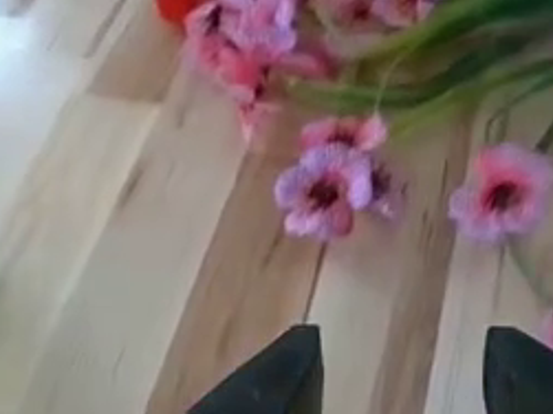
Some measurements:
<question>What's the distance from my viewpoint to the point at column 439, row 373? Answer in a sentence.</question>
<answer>The distance between the lens and the point at column 439, row 373 is 22.3 centimetres.</answer>
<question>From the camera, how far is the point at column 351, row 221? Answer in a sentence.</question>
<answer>Relative to the camera, the point at column 351, row 221 sits at a depth of 25.7 centimetres.</answer>
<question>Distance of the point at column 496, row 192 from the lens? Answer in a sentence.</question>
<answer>The point at column 496, row 192 appears at a camera distance of 24.9 centimetres.</answer>
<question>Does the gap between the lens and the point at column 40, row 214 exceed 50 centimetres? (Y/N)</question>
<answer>N.</answer>
